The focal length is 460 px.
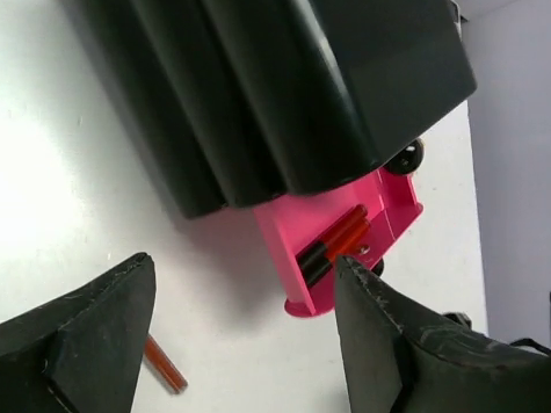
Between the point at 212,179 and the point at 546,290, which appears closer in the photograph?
the point at 212,179

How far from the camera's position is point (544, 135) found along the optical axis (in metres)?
0.710

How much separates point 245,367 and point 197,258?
0.104 meters

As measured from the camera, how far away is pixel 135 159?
13.62 inches

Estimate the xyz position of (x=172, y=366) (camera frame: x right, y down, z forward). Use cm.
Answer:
(-7.7, 11.9, 33.6)

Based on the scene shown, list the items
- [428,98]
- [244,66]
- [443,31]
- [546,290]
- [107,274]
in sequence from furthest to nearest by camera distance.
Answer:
[546,290] > [443,31] > [428,98] > [244,66] > [107,274]

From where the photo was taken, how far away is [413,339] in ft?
0.260

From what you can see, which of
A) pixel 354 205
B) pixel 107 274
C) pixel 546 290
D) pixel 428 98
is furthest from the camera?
pixel 546 290

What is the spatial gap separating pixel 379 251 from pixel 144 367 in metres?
0.203

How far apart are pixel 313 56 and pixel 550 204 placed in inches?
24.25

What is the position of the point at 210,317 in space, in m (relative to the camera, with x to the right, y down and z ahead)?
(-0.054, 0.091, 0.372)

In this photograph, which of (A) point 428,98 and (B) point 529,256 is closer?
(A) point 428,98

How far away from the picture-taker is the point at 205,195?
1.068 feet

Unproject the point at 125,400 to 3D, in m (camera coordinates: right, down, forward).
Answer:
(-0.039, 0.051, 0.117)

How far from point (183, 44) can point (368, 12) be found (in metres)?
0.105

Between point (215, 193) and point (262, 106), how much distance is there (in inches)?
3.93

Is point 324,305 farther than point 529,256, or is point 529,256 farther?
point 529,256

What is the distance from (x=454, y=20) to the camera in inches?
12.74

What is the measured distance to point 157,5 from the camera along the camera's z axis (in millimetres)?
255

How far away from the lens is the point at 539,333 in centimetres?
68.7

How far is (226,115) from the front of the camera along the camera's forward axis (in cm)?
27.4

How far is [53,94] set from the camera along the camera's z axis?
31.1 cm
